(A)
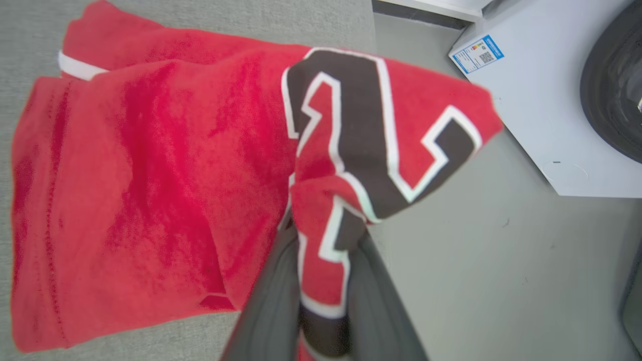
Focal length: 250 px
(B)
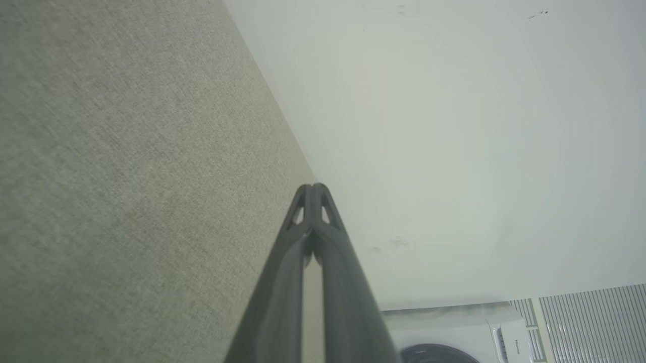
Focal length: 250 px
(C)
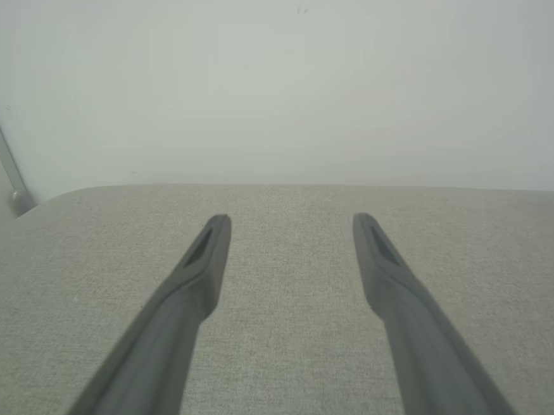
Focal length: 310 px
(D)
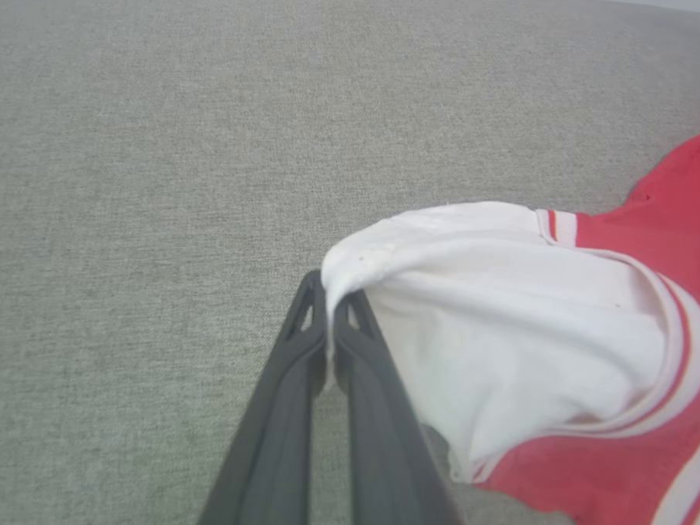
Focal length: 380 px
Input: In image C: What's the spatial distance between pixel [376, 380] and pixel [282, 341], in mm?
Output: 72 mm
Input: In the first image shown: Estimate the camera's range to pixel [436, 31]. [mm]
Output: 659 mm
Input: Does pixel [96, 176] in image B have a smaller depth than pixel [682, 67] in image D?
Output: Yes
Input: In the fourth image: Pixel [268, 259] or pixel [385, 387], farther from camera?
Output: Pixel [268, 259]
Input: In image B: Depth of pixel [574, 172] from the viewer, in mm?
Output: 641 mm
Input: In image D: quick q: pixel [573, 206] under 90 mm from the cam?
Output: No
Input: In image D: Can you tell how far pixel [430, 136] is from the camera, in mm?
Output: 214 mm
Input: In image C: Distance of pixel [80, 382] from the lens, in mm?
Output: 218 mm
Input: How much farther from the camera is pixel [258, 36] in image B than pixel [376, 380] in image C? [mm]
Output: 341 mm
